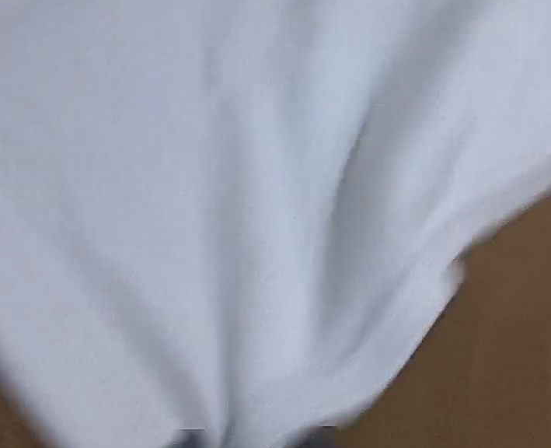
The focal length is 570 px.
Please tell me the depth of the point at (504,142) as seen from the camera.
Looks like 24 centimeters.
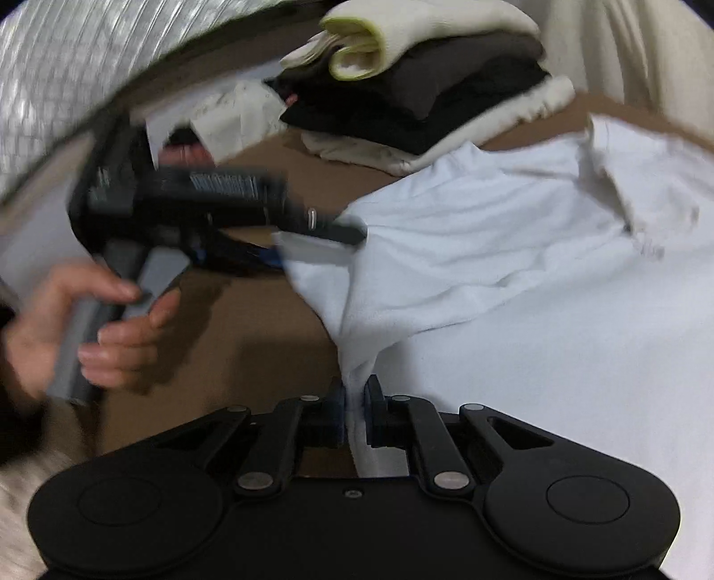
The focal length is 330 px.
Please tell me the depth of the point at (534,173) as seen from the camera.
Looks like 26 centimeters.
